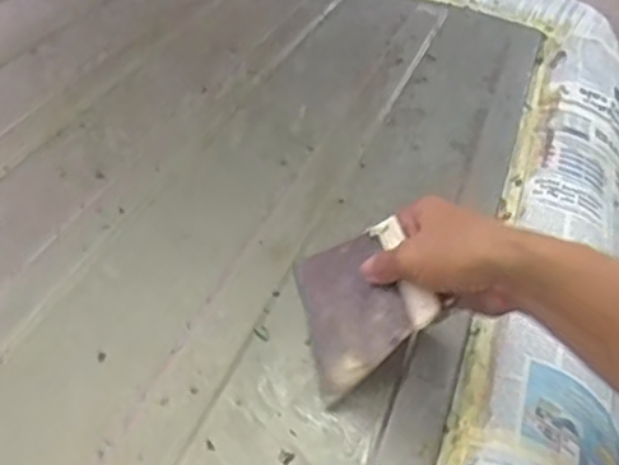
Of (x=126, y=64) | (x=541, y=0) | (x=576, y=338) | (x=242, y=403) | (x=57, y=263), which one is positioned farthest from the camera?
(x=541, y=0)

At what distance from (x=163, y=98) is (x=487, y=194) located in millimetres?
368

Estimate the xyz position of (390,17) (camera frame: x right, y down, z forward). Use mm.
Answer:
(113, -301, 1032)

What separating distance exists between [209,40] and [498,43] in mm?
386

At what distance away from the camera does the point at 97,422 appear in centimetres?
47.7

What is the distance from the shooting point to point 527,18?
1.08m

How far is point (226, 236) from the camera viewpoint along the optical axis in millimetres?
628

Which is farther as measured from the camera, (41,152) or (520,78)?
(520,78)

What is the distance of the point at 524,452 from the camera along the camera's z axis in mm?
483

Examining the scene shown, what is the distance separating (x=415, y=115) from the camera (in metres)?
0.81

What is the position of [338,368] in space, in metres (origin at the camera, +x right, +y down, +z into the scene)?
(0.020, 0.095, 0.513)

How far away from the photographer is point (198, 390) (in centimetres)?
50.1

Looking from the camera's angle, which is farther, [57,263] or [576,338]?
[57,263]

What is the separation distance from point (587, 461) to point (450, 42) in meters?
0.62

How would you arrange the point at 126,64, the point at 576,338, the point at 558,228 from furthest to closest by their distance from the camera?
the point at 126,64
the point at 558,228
the point at 576,338

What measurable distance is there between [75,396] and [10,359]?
2.37 inches

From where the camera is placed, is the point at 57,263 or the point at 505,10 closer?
the point at 57,263

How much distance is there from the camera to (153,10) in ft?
3.36

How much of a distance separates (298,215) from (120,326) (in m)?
0.18

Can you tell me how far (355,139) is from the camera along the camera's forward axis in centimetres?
76.1

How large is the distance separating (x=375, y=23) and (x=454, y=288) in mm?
620

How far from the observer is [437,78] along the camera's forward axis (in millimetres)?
888

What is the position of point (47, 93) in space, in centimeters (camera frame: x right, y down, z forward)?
(-29.1, -15.5, 81.9)
